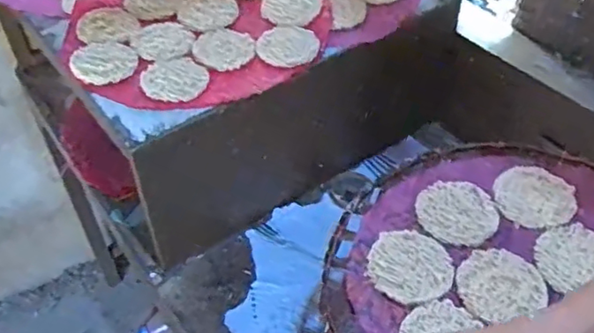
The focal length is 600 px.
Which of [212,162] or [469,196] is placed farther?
[212,162]

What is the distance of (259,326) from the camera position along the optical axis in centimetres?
75.7

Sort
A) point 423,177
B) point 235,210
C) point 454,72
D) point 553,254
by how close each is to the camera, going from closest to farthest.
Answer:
point 553,254, point 423,177, point 235,210, point 454,72

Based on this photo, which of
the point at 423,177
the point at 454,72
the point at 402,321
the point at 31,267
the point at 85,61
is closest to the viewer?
the point at 402,321

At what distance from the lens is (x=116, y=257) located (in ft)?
5.508

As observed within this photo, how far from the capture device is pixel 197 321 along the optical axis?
801 mm

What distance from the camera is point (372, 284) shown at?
56.1 cm

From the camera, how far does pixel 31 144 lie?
141.4 cm

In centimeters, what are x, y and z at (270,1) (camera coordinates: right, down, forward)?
(-3.7, -22.8, 83.1)

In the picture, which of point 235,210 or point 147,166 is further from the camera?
point 235,210

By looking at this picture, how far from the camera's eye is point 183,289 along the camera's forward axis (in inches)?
31.68

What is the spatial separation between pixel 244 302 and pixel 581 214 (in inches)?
16.46

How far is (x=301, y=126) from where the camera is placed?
820mm

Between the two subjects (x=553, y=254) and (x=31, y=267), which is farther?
(x=31, y=267)

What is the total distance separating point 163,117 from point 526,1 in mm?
692

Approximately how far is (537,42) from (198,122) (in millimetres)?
661

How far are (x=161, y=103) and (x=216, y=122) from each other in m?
0.068

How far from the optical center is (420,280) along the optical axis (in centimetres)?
55.9

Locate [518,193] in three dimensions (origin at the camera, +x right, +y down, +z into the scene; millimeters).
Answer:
(233, 28, 632)

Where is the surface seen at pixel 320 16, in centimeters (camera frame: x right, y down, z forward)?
(3.2, -20.3, 81.3)

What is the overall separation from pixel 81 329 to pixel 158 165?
105.8 cm

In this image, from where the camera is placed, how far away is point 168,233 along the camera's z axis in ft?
2.506

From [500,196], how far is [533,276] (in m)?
0.097
